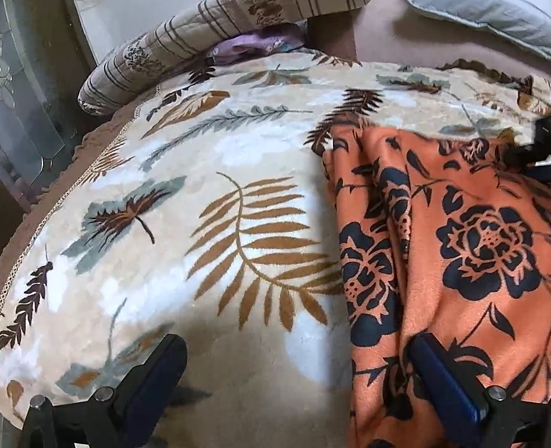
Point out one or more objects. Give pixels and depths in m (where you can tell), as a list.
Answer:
- leaf-patterned blanket (209,220): 0.232 m
- purple cloth (253,42): 0.484 m
- orange garment (495,264): 0.100 m
- patterned glass door (2,101)
- striped bolster (231,22)
- grey pillow (486,5)

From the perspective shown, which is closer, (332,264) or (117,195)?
(332,264)

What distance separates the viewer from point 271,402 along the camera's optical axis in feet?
0.411

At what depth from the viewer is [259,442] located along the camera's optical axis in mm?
111

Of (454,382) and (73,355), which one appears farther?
(73,355)

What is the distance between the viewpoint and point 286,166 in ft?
0.903

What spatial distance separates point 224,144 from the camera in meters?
0.328

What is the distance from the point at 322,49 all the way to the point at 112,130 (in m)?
0.507

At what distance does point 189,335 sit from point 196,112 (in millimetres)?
387

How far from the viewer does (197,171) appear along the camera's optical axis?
0.292m

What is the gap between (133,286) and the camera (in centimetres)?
19.4

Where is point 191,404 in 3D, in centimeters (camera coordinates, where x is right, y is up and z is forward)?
(-5.2, -10.4, 12.8)

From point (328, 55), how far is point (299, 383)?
0.632m

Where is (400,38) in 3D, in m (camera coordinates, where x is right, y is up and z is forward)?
(0.272, 0.444, 0.468)

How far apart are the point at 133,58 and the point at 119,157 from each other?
283mm

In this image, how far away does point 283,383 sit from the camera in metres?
0.132

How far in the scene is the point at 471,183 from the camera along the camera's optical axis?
15.4 cm

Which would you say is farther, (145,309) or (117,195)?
(117,195)
